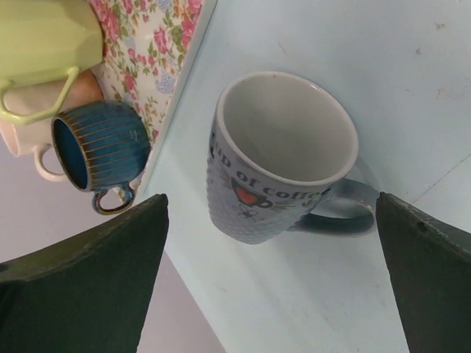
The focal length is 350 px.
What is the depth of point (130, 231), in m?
0.109
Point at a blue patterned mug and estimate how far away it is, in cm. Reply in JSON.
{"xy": [98, 131], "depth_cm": 30.5}
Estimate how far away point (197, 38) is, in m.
0.238
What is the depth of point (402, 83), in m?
0.161
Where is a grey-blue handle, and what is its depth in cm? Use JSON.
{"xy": [352, 190], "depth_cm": 18.1}
